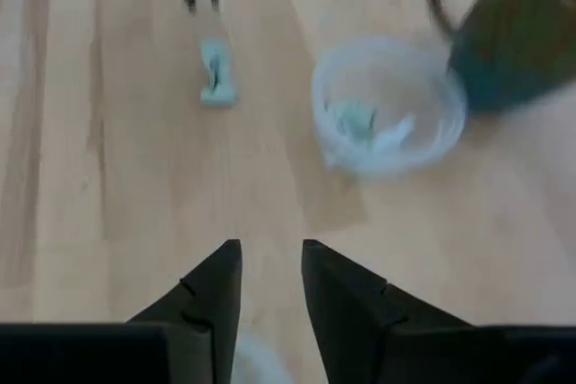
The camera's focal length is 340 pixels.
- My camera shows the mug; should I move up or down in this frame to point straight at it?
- up
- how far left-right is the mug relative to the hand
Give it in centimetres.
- right 17.4 cm
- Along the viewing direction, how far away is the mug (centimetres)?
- 22.8 cm
